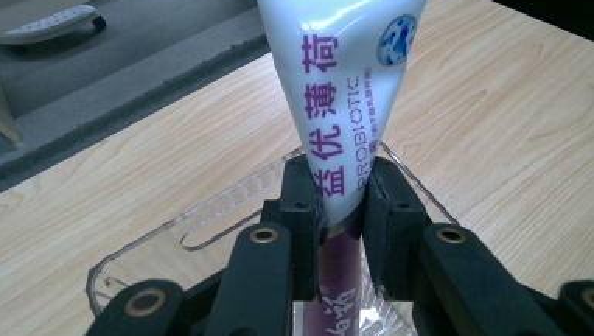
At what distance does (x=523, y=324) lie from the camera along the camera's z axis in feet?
0.161

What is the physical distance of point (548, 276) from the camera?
20.2 centimetres

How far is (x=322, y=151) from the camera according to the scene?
8.4 centimetres

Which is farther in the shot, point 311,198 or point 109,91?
point 109,91

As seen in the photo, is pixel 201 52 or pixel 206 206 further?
pixel 201 52

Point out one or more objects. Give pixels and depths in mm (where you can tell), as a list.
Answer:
- wooden table [520, 133]: 266 mm
- white toothpaste tube [339, 86]: 77 mm
- clear plastic container [209, 231]

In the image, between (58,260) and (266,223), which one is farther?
(58,260)

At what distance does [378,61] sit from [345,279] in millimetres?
59

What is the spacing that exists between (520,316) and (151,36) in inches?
63.35

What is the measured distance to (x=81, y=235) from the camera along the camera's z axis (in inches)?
9.70

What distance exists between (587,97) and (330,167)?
317 mm

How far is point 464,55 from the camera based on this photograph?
1.072 feet

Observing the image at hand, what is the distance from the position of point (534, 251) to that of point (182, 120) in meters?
0.287

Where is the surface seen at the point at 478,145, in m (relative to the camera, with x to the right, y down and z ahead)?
(0.143, -0.018, 0.262)

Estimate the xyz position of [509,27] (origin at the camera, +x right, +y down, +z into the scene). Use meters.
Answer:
(0.224, -0.149, 0.348)

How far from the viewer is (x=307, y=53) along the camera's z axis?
0.240ft

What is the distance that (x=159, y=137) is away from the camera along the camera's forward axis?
29.5 cm

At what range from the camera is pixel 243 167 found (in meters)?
0.269
